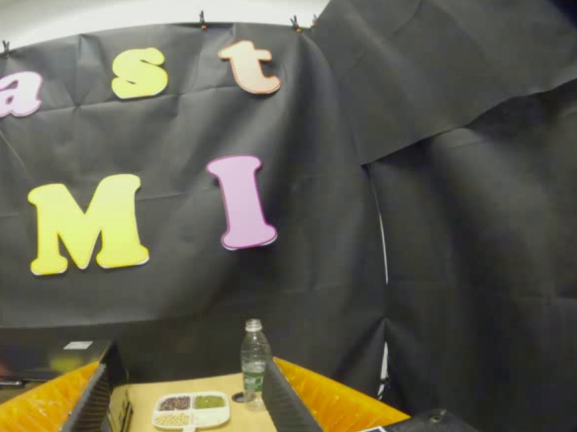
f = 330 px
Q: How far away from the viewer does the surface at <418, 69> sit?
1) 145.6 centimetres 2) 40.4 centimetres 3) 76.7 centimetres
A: 3
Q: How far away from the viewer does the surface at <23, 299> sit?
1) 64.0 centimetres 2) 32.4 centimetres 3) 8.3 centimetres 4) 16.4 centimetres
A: 1
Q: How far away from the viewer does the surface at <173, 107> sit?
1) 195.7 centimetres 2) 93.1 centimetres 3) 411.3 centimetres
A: 2
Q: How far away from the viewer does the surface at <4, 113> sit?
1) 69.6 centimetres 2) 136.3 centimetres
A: 1
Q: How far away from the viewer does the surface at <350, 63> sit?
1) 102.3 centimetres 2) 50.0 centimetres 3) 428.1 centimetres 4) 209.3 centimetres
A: 1
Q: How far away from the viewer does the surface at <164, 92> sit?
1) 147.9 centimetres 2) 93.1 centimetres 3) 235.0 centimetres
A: 2
